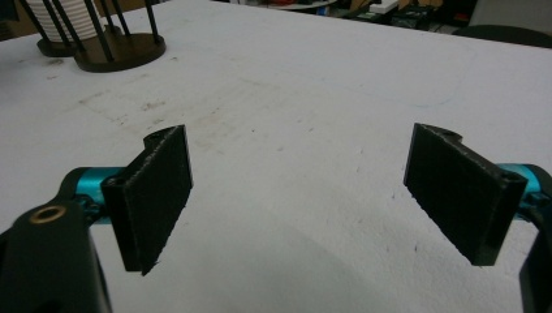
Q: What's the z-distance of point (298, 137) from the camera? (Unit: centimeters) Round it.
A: 20 cm
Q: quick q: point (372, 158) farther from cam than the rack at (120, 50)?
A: nope
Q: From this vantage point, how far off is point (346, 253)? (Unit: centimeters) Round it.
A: 13 cm
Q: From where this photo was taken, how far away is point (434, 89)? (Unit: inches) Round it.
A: 10 in
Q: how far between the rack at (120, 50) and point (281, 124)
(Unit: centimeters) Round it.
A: 26 cm
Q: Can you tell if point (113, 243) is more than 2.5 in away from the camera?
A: yep
